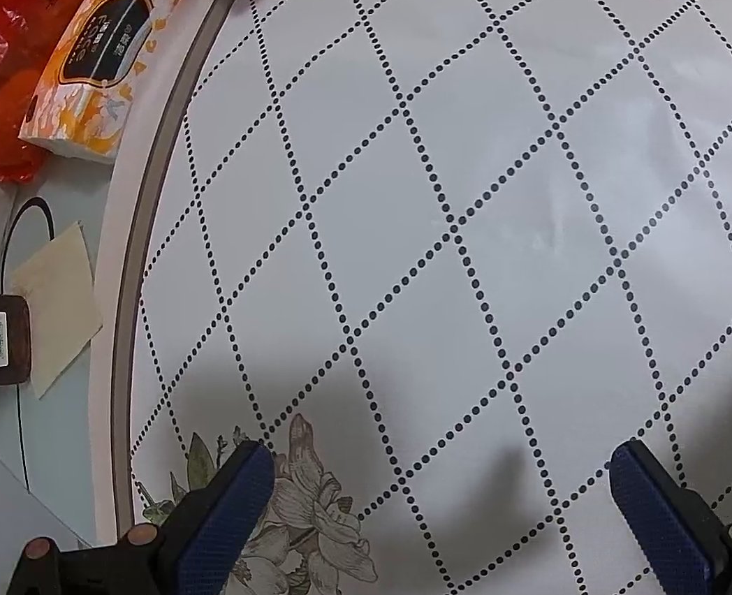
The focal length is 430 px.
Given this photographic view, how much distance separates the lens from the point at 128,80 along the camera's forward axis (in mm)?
213

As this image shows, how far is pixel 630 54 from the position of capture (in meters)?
0.148

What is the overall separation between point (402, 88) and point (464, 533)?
20.2 centimetres

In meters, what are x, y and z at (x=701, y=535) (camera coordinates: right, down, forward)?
(0.063, 0.046, 0.054)

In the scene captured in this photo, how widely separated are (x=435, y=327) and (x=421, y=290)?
1.6 centimetres

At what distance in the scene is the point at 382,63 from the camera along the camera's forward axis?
18.5 cm

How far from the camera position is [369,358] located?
0.589 feet

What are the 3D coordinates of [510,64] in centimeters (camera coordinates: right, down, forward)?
(6.1, -10.8, 16.6)

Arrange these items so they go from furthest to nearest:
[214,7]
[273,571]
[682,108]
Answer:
[214,7] > [273,571] > [682,108]

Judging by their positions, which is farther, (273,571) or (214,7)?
(214,7)

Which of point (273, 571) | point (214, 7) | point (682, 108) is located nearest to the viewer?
point (682, 108)

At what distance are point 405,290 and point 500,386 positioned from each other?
55 mm

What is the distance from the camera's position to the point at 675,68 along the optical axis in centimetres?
14.1

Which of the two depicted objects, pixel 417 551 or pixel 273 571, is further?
pixel 273 571

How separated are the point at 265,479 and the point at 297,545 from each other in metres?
0.111

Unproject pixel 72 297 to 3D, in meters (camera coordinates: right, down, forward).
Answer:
(-0.207, -0.003, 0.248)

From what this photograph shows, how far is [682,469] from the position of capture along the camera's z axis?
0.134 metres

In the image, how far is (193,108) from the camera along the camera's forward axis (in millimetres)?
221

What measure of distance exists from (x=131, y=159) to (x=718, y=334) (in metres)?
0.325

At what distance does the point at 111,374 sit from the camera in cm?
23.1

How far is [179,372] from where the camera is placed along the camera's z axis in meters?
0.212

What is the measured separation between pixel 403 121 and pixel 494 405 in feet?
0.422

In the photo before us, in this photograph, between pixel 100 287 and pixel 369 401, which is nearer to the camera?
pixel 369 401
